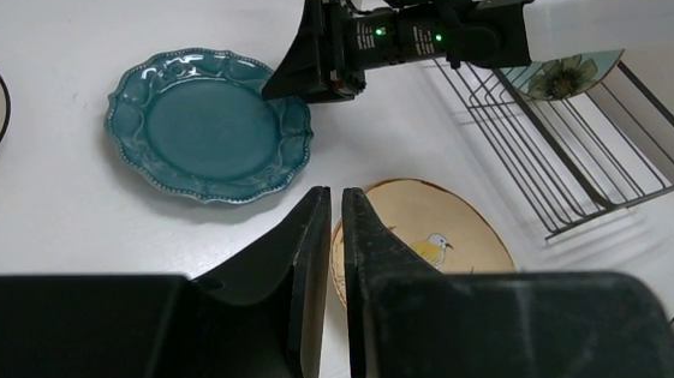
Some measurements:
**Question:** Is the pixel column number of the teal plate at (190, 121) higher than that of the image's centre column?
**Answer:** No.

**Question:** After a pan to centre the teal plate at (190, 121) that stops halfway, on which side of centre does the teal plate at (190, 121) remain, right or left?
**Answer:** Left.

